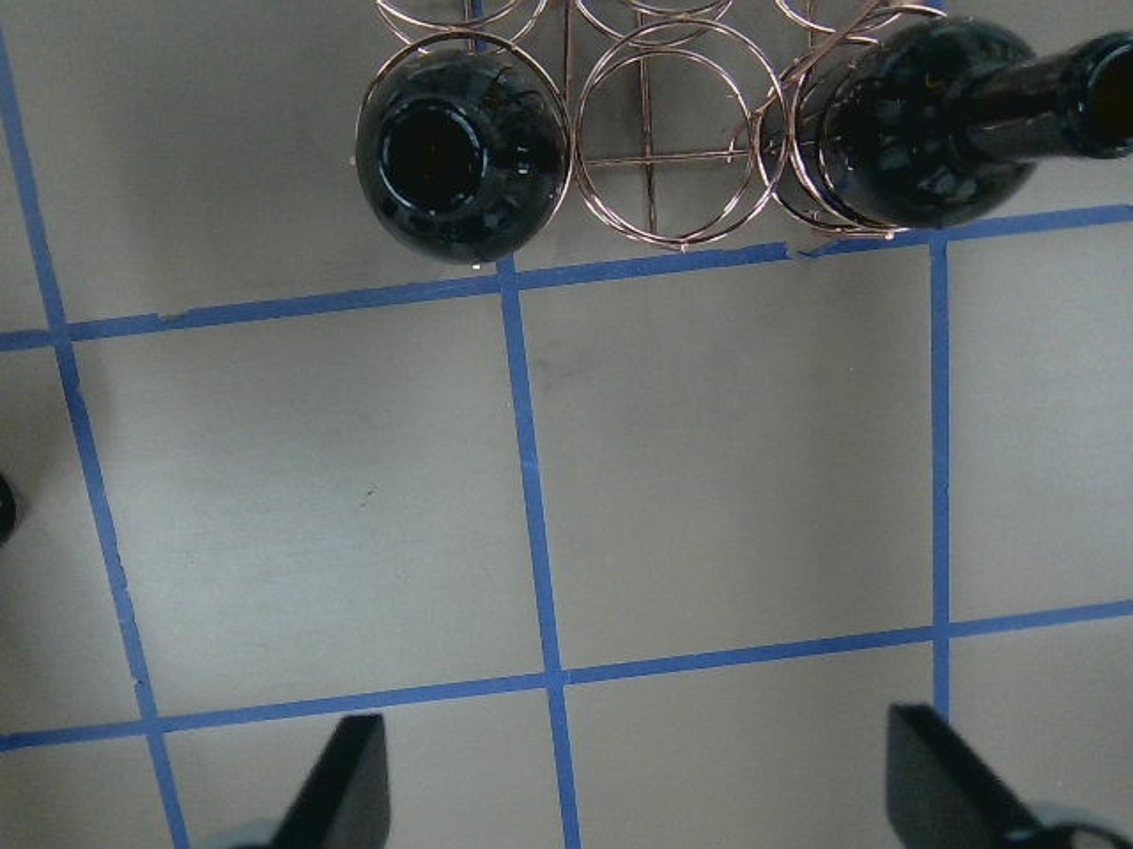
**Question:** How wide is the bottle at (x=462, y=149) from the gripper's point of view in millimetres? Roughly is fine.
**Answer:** 73 mm.

